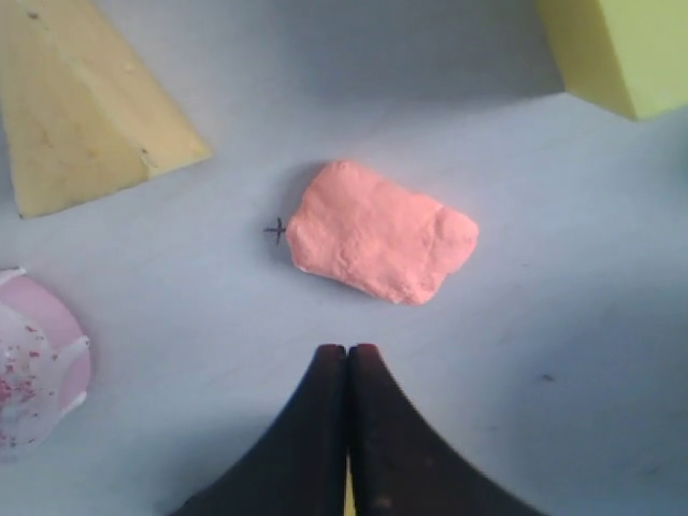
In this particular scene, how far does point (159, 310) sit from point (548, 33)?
0.164 meters

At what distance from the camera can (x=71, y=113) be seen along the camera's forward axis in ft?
0.484

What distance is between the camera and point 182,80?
6.85 inches

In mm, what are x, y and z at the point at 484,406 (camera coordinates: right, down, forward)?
(52, 63, 197)

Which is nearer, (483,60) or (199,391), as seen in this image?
(483,60)

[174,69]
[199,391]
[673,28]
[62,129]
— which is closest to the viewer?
[673,28]

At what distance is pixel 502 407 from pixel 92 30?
186mm

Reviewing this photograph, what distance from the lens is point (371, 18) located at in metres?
0.159

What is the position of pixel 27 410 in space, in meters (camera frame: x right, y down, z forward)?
(-0.105, 0.058, 0.179)

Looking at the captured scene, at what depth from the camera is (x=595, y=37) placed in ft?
0.350

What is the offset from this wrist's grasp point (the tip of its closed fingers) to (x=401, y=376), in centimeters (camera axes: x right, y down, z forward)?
(2.1, 1.9, 7.9)

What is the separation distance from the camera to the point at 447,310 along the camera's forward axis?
186 mm

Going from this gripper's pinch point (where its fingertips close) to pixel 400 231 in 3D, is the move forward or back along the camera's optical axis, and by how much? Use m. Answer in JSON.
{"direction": "forward", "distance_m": 0.043}

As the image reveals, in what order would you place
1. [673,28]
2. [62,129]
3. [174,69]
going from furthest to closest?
1. [174,69]
2. [62,129]
3. [673,28]

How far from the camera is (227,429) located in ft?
0.727

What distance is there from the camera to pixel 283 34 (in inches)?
6.48

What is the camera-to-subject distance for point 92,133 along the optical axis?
0.487 feet

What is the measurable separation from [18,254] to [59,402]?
0.059 meters

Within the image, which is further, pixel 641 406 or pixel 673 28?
pixel 641 406

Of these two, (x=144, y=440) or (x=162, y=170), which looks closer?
(x=162, y=170)

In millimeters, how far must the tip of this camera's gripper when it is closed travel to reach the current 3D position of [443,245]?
61

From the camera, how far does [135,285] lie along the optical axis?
0.204 meters

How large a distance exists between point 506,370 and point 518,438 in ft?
0.097

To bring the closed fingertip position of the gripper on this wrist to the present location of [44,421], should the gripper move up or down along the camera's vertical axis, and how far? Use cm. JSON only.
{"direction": "down", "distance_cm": 3.0}

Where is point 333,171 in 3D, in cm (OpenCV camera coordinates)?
(-0.3, -2.1, 16.7)

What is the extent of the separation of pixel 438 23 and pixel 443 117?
0.089 feet

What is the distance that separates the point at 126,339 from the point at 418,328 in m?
0.116
